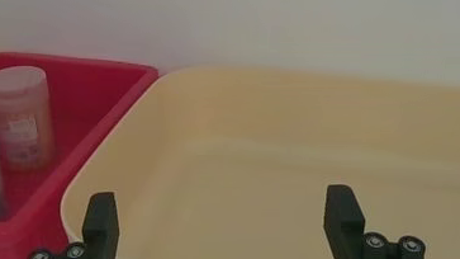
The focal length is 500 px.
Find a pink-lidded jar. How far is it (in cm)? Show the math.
Location: (17, 93)
Endpoints: (13, 66), (30, 169)
Size in pixels = √((30 − 13)² + (169 − 66)²) = 104 px
Actual size ≈ 8.9 cm
Depth = focal length × actual size ÷ size in pixels = 500 × 8.9 ÷ 104 = 42.8 cm
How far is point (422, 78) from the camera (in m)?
0.416
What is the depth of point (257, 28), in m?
0.443
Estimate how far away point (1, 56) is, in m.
0.498
